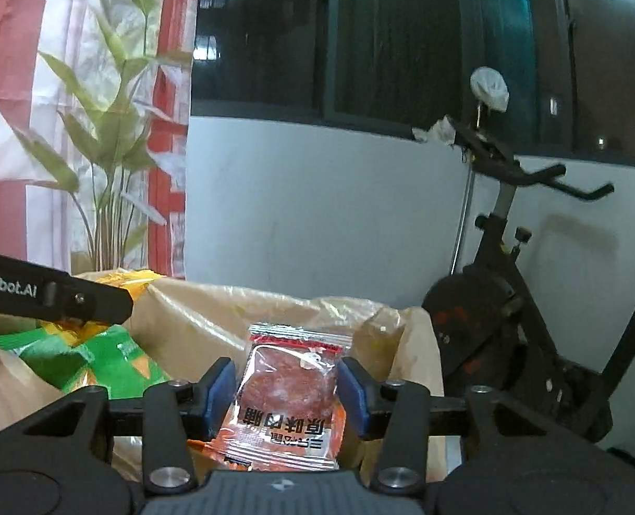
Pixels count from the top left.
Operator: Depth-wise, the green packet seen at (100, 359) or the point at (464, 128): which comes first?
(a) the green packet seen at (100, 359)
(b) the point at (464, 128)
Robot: a
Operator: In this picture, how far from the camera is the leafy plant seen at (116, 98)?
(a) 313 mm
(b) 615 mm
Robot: b
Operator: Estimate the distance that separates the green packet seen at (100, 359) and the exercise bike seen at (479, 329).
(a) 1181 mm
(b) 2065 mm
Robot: a
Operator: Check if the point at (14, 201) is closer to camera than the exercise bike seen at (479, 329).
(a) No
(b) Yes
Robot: b
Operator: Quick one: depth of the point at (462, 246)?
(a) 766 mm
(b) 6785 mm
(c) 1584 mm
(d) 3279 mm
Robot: c
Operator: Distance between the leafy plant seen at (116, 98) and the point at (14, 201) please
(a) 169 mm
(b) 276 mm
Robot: b
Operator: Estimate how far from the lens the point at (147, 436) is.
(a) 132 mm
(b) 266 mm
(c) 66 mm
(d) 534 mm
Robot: c
